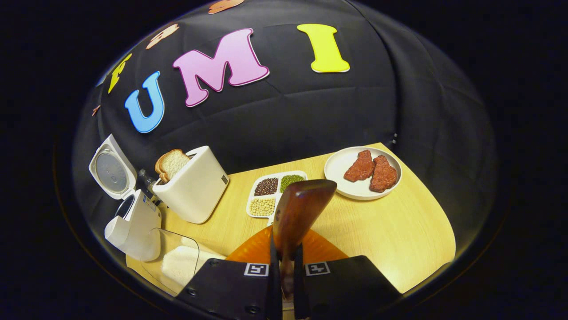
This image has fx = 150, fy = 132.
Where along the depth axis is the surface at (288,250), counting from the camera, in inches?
3.4 in or so.
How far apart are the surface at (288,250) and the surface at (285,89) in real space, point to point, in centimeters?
About 51.3 cm, straight-line.
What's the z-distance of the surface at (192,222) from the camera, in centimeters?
Roughly 31.3 cm.
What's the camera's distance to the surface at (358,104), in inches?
Its depth is about 19.0 in.
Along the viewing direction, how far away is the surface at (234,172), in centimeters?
Roughly 62.6 cm.
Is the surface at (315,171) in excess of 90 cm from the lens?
No.
